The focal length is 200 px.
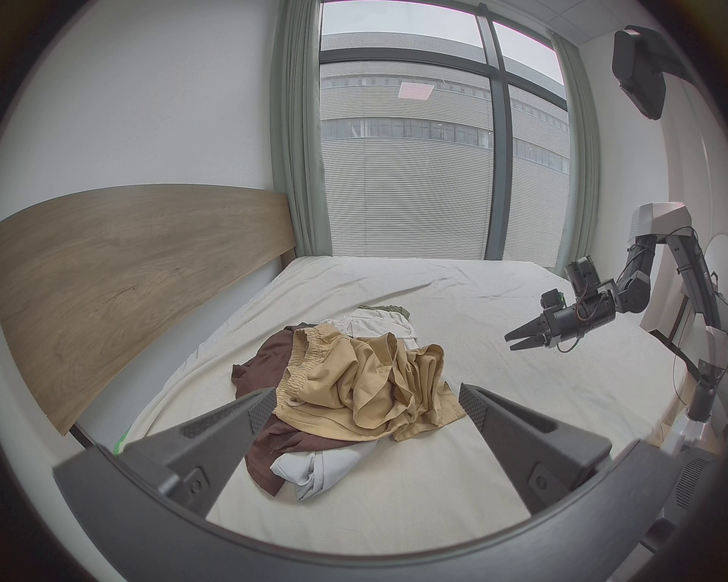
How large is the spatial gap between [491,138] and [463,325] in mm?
1629

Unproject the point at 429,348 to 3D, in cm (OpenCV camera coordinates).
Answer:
(13.1, 11.5, 37.5)

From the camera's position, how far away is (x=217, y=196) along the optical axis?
0.595 m

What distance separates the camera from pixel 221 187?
24.04 inches

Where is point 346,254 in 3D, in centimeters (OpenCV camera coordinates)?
(-13.9, -28.6, 153.2)

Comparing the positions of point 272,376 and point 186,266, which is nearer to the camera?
point 272,376

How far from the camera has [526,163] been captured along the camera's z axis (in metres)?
1.131

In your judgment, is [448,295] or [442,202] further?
[442,202]

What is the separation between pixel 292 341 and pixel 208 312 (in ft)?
1.292

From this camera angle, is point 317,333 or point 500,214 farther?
point 500,214

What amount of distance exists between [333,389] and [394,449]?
0.149 metres

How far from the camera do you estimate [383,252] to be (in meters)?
1.530

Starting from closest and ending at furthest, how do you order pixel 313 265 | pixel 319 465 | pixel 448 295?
pixel 319 465 → pixel 448 295 → pixel 313 265

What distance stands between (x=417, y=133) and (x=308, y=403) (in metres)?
1.707

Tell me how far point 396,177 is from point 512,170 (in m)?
0.917

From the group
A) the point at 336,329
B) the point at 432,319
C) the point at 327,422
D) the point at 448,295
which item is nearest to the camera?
the point at 327,422

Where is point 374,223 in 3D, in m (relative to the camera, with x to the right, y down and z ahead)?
(0.083, -0.514, 1.454)

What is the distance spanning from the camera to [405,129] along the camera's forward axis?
1185mm

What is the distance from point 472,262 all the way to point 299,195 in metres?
1.297

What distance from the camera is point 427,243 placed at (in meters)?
1.505

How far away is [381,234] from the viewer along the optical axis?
1482mm

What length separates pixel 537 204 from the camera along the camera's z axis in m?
1.245

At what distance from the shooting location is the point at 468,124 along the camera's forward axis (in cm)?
113.3
